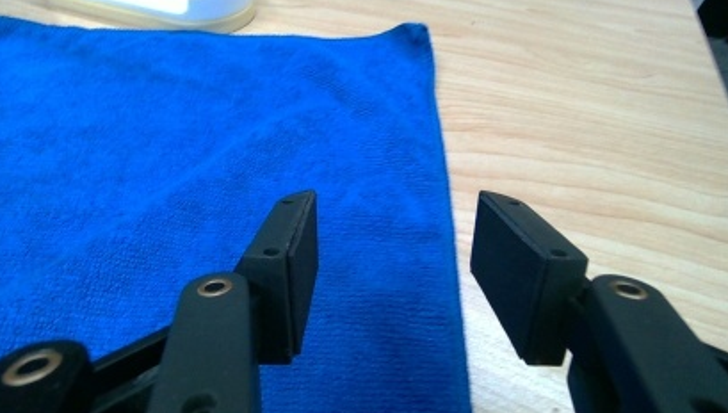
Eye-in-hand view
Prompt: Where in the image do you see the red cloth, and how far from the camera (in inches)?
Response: Red cloth not visible

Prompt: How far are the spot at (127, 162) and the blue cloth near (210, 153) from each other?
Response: 1.5in

